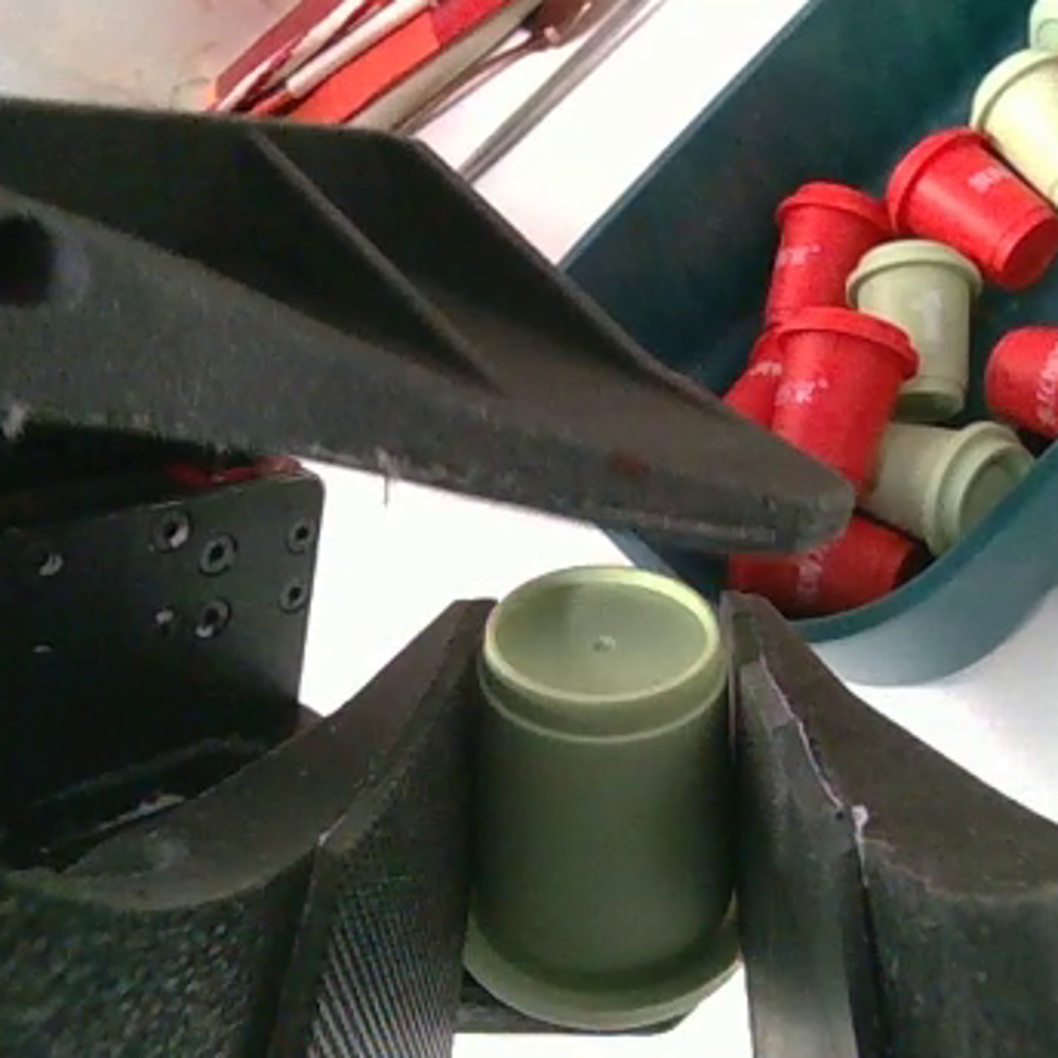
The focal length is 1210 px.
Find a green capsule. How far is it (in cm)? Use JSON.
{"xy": [601, 776], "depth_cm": 11.3}
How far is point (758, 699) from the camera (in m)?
0.11
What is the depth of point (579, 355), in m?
0.13
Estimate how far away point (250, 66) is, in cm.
64.4
